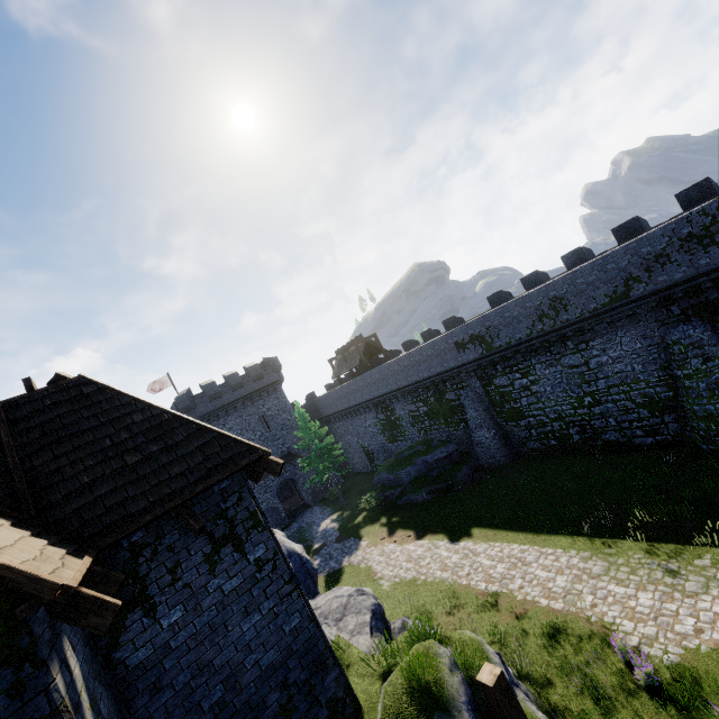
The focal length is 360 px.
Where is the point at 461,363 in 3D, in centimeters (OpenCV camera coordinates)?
(749, 29, 2648)

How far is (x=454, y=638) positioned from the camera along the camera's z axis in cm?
820

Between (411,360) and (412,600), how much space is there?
1829 centimetres

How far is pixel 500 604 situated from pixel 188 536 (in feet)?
42.2

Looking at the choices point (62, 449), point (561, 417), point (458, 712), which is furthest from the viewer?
point (561, 417)

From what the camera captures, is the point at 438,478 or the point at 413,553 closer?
the point at 413,553

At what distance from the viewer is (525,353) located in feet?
75.2

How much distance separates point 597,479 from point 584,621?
8945 millimetres

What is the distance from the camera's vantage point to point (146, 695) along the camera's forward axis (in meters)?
5.61

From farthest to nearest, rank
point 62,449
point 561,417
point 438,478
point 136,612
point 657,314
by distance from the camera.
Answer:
point 438,478 → point 561,417 → point 657,314 → point 62,449 → point 136,612

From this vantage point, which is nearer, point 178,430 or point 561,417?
point 178,430

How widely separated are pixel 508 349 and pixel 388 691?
19.9 meters

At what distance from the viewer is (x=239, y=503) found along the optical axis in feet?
23.2

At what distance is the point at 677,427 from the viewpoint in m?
18.4

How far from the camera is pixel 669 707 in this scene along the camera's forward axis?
28.0 feet

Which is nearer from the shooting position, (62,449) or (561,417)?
(62,449)

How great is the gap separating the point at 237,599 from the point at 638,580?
13.2 meters

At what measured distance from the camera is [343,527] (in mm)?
28812

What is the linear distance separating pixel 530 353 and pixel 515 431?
251 inches

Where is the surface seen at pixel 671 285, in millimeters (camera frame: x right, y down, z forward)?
(14051, -3317, 16203)

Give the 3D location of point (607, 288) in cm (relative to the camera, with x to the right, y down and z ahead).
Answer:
(1244, -358, 1805)

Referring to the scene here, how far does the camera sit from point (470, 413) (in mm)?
27094

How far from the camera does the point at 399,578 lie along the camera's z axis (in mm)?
18828
